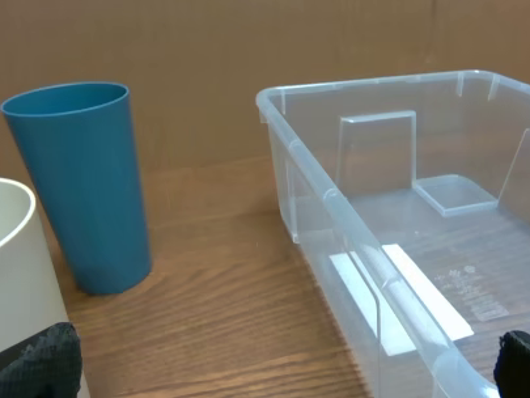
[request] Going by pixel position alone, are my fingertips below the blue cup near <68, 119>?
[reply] Yes.
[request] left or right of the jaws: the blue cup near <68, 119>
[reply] Left.
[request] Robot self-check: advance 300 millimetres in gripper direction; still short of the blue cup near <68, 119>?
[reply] No.
